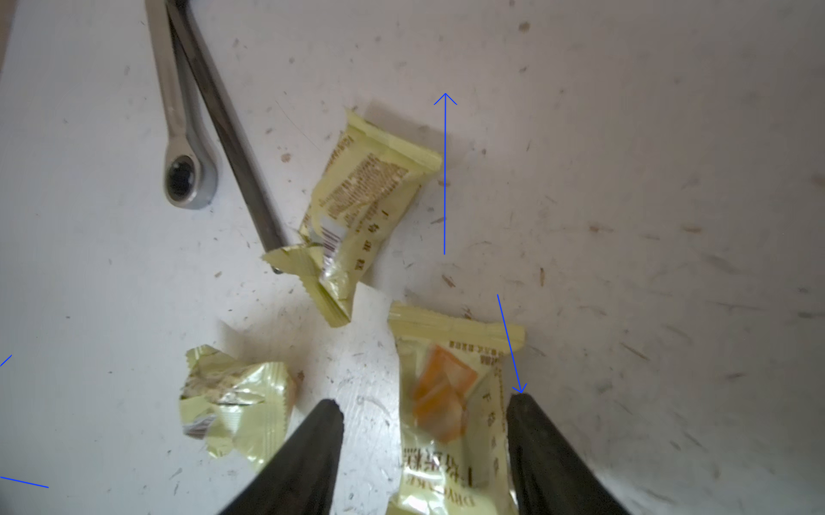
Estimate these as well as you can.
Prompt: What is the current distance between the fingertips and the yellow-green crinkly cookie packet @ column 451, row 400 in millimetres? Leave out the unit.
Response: 12

